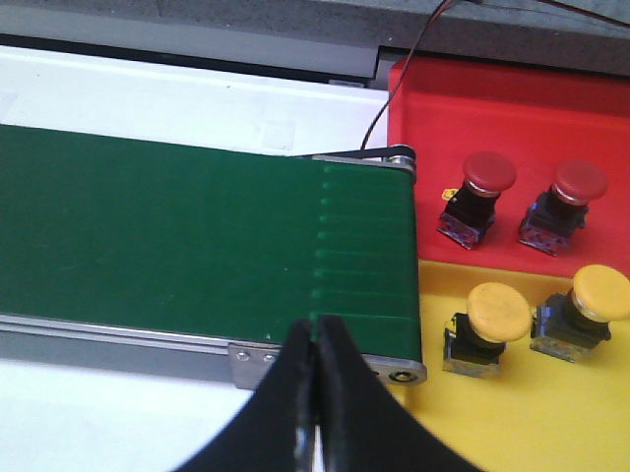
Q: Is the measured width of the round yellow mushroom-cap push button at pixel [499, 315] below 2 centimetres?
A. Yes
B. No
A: B
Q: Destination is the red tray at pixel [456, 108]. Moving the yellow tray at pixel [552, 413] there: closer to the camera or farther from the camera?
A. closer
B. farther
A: B
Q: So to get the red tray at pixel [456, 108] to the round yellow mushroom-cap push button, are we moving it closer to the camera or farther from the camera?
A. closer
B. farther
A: A
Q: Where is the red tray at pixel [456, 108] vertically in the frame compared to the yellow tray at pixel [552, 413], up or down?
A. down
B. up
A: B
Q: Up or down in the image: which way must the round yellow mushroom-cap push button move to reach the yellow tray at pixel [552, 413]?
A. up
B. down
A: B
